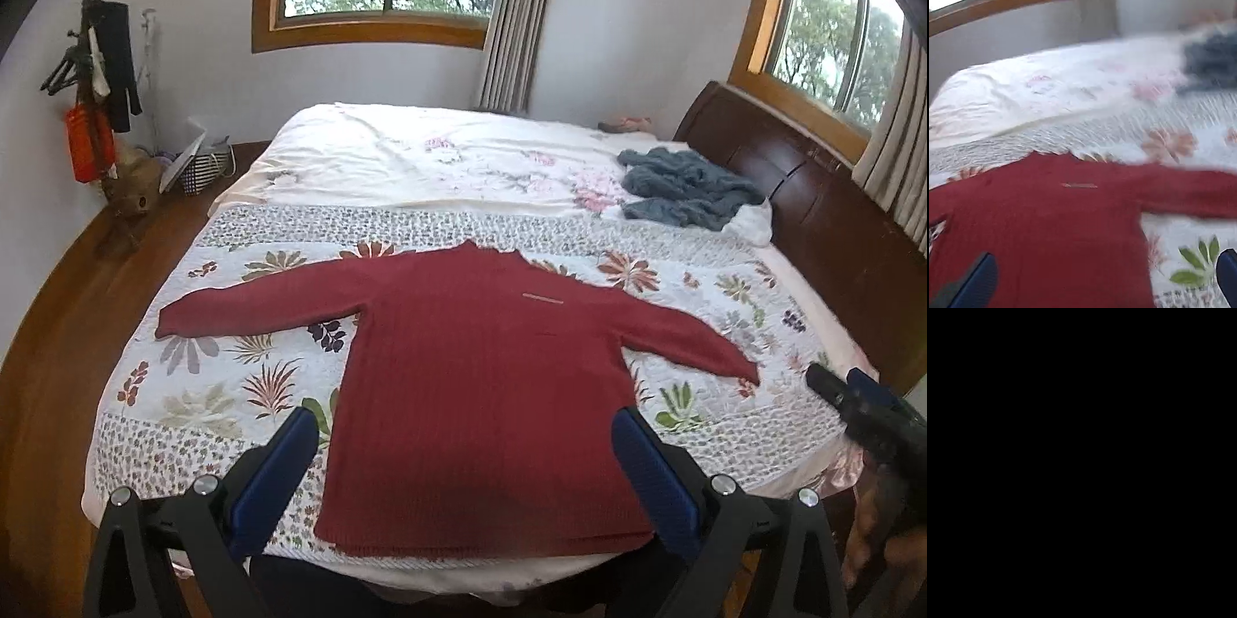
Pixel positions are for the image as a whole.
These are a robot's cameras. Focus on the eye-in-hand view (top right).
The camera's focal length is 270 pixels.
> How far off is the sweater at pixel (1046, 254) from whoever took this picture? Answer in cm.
49.7 cm.
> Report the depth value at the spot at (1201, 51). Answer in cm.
107.8 cm.
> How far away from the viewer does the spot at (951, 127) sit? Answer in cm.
107.1 cm.
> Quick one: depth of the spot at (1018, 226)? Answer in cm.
56.4 cm.
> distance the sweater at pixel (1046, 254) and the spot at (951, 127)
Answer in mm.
821 mm.
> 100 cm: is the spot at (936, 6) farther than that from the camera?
Yes.
